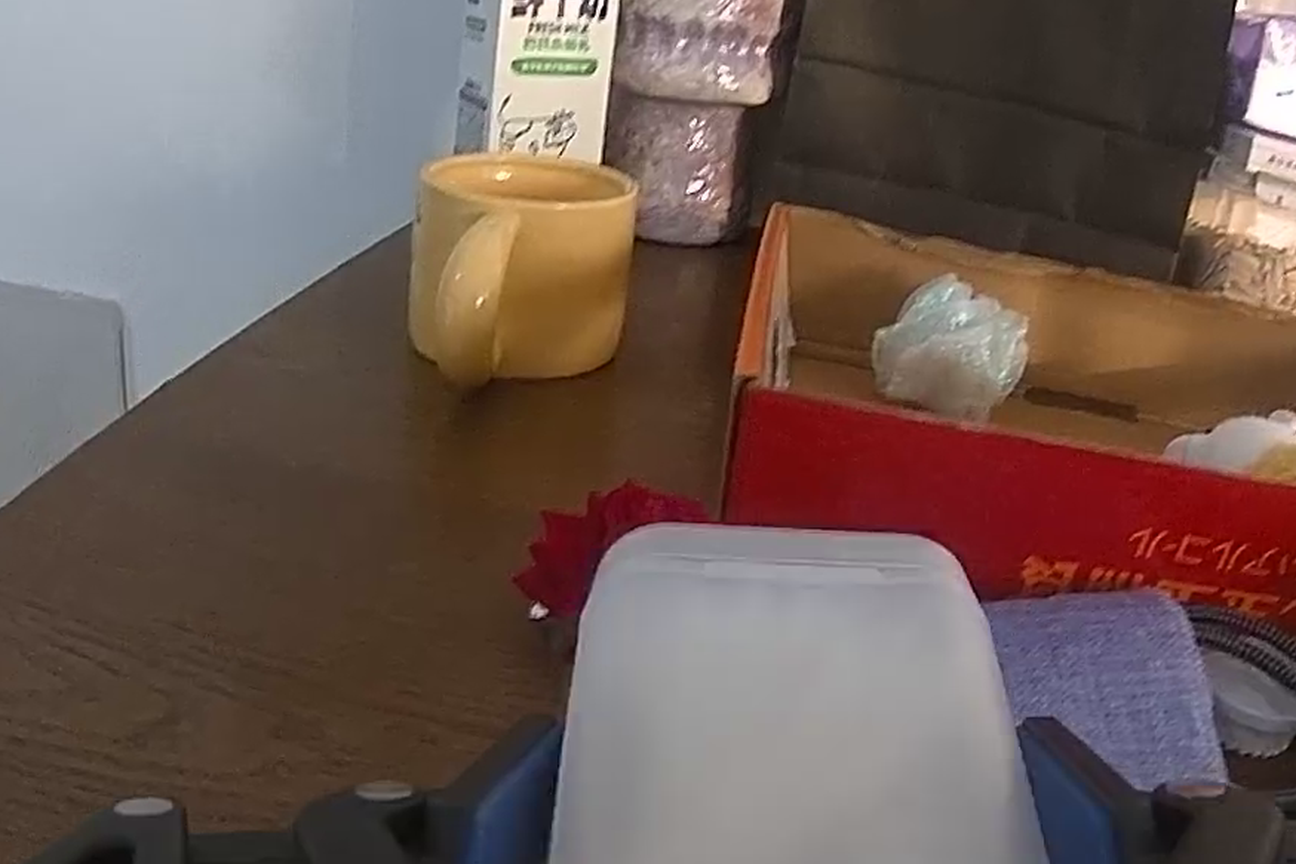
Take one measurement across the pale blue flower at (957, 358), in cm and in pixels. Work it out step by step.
True size ≈ 5.8 cm
Edge pixels: (893, 322), (1013, 390)
Size in pixels = √((1013 − 893)² + (390 − 322)²) = 138 px
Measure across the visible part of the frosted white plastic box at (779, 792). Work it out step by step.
True size ≈ 5.2 cm
Edge pixels: (558, 791), (1031, 795)
Size in pixels = √((1031 − 558)² + (795 − 791)²) = 473 px
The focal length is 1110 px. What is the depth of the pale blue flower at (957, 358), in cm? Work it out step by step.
Depth = focal length × true size ÷ size in pixels = 1110 × 5.8 ÷ 138 = 46.7 cm
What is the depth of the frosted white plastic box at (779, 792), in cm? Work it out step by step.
Depth = focal length × true size ÷ size in pixels = 1110 × 5.2 ÷ 473 = 12.2 cm
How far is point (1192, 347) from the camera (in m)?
0.523
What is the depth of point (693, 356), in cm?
51.4
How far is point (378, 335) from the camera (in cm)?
47.5
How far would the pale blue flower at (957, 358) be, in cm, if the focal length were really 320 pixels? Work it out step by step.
Depth = focal length × true size ÷ size in pixels = 320 × 5.8 ÷ 138 = 13.4 cm
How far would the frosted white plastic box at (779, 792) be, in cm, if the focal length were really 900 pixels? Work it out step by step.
Depth = focal length × true size ÷ size in pixels = 900 × 5.2 ÷ 473 = 9.9 cm
